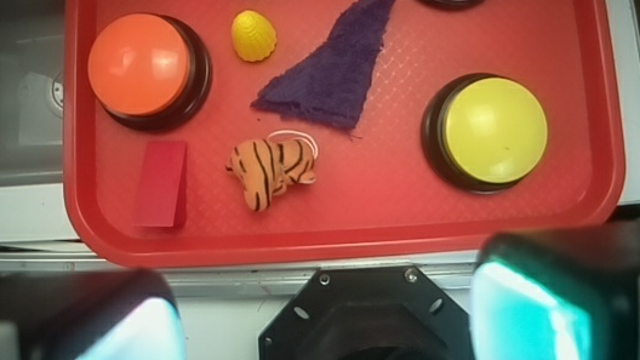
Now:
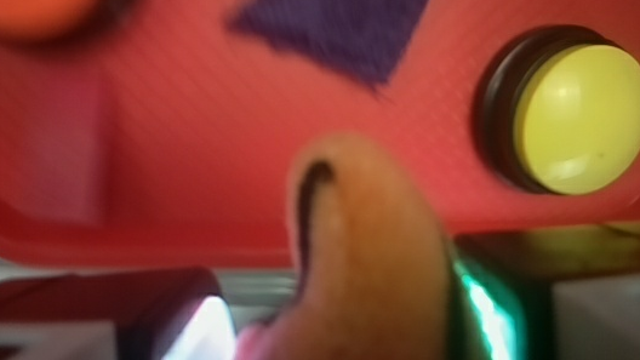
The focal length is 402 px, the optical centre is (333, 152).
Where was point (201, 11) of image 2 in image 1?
[238, 101]
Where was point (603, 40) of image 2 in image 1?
[496, 76]
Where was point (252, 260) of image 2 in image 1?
[277, 258]
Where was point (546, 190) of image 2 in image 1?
[477, 181]
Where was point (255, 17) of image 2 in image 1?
[268, 98]
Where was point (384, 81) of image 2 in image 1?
[353, 127]
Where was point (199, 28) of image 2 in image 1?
[237, 111]
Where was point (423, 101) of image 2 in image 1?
[384, 139]
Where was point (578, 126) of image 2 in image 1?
[484, 131]
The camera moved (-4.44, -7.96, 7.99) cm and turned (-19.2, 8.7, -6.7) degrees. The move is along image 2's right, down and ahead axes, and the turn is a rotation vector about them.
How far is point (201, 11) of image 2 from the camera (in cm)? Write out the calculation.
Same point in image 1: (238, 101)
Lens distortion: small
With the camera's turn undone = (238, 101) rotated by (19.2, -8.7, 6.7) degrees = (171, -72)
Parallax in y = -72 - 11 = -83 px
Pixels from centre = -72 - 152 = -224 px
Depth = (focal length · move down - pixels from centre · move ahead) / parallax = (402 · (-7.96) - (-224) · 7.99) / (-83) = (-3199.92 - (-1789.76)) / (-83) = -1410.16 / (-83) = 17.0 cm
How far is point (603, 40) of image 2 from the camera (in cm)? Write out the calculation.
Same point in image 1: (496, 76)
Lens distortion: too large to triangulate
Depth by eye ≈ 17.5 cm
